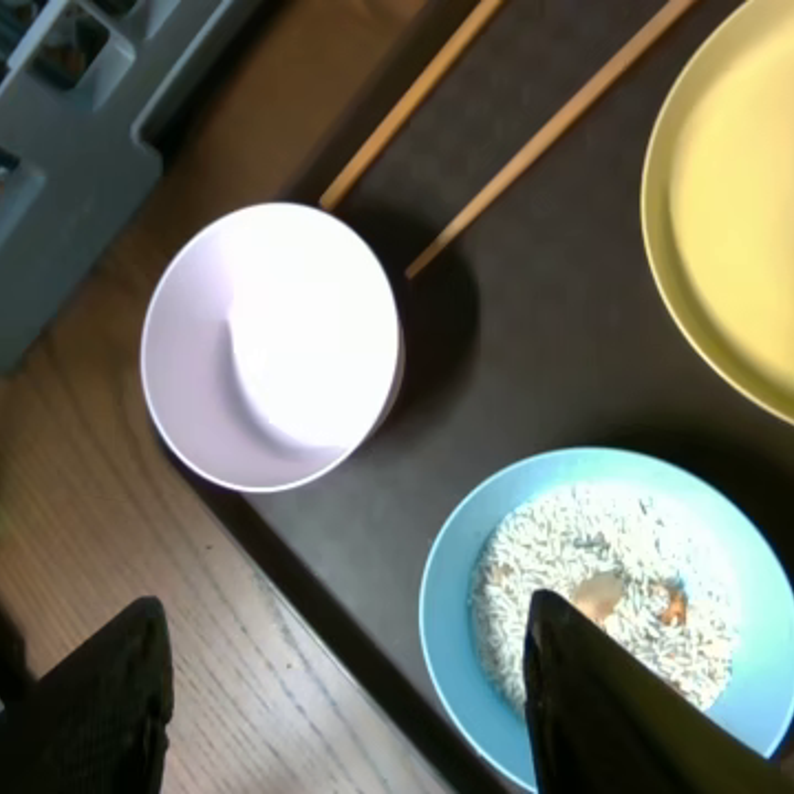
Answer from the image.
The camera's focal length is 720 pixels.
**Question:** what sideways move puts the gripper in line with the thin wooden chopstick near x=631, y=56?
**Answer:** I'd say 4.8 in right.

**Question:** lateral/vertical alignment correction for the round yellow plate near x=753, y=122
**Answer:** 6.3 in right and 2.1 in up, roughly.

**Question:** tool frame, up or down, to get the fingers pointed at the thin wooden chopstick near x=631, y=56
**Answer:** Go up.

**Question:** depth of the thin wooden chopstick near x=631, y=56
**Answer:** I'd say 11.5 in.

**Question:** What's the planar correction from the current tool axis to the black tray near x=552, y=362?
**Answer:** It's 3.5 in right and 1.6 in down in the gripper's frame.

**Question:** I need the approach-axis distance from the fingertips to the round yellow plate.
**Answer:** 8.7 in along the approach axis.

